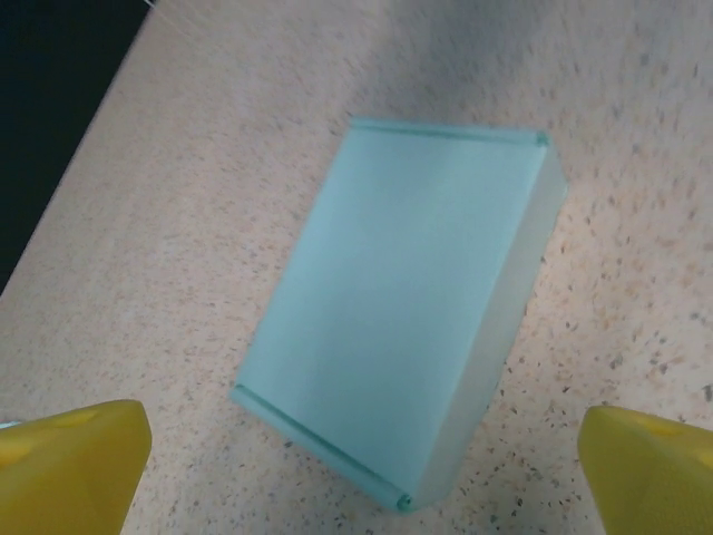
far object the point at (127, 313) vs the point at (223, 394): The point at (127, 313)
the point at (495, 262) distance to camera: 16cm
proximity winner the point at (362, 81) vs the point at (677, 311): The point at (677, 311)
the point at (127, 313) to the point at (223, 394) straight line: 14cm
